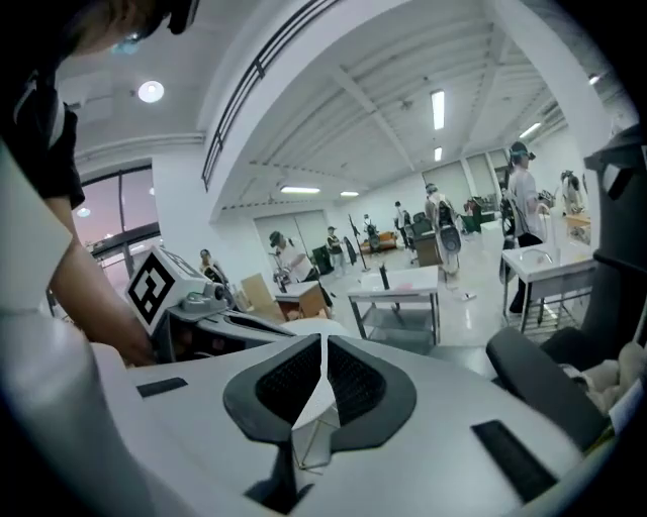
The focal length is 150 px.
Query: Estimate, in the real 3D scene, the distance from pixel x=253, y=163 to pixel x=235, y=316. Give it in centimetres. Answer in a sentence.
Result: I get 283 cm.
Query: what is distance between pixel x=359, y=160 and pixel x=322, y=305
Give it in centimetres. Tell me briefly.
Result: Just about 343 cm.
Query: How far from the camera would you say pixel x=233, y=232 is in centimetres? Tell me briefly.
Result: Approximately 358 cm.
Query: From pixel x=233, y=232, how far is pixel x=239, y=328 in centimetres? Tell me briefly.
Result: Looks like 422 cm.
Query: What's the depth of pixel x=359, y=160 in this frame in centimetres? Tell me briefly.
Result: Close to 328 cm.
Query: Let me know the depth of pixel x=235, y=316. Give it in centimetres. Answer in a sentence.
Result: It's 17 cm away.
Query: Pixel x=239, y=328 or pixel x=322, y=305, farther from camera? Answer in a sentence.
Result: Pixel x=322, y=305, it's more distant.
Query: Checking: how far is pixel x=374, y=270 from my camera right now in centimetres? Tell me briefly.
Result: Maybe 410 cm.
